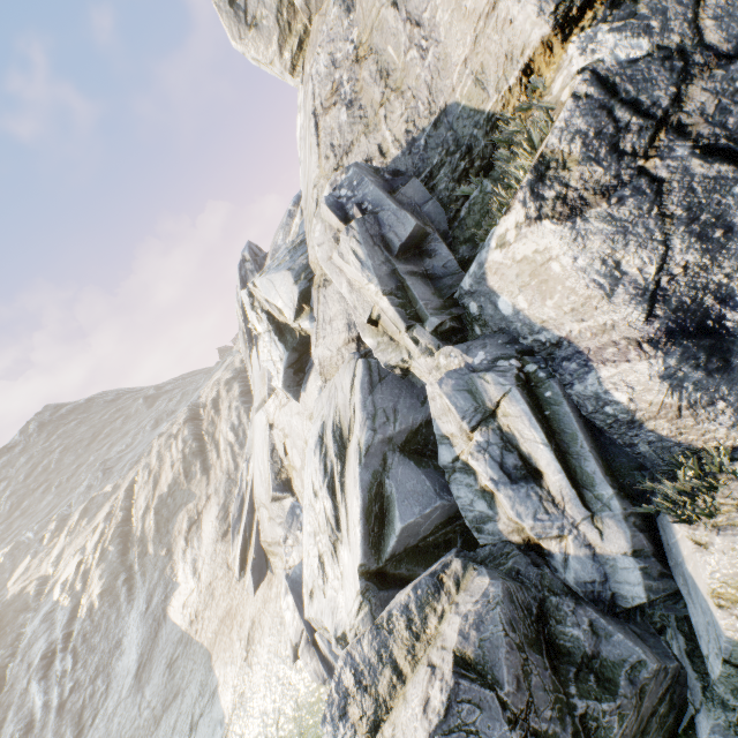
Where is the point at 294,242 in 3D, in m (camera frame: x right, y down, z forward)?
(-2.74, -4.66, 13.61)

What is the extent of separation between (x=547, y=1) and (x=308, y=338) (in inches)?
368

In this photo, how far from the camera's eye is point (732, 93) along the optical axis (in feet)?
11.8

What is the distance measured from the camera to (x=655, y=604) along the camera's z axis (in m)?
4.01

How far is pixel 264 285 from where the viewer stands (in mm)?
12984

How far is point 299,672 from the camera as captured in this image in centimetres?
1088

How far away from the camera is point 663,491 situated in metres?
3.72

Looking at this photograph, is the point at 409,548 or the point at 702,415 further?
the point at 409,548

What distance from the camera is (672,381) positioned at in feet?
12.2

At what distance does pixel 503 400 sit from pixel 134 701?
24.5 metres

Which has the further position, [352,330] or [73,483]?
[73,483]

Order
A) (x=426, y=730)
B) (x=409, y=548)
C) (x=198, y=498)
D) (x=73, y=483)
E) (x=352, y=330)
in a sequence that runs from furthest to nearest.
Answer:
(x=73, y=483) → (x=198, y=498) → (x=352, y=330) → (x=409, y=548) → (x=426, y=730)

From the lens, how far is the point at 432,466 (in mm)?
6469

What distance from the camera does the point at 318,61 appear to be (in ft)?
32.9

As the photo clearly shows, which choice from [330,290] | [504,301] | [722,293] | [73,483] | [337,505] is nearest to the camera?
[722,293]

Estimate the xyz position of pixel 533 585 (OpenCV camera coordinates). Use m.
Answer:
(1.92, 2.53, 4.32)

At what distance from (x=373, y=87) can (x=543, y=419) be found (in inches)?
315

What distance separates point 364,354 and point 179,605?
2158 cm

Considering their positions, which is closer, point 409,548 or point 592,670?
point 592,670

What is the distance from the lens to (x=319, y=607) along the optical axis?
299 inches

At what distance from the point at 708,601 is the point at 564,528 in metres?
1.36

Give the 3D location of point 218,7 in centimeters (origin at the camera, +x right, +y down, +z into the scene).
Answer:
(-509, -1223, 1248)

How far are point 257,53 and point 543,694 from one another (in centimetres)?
1838
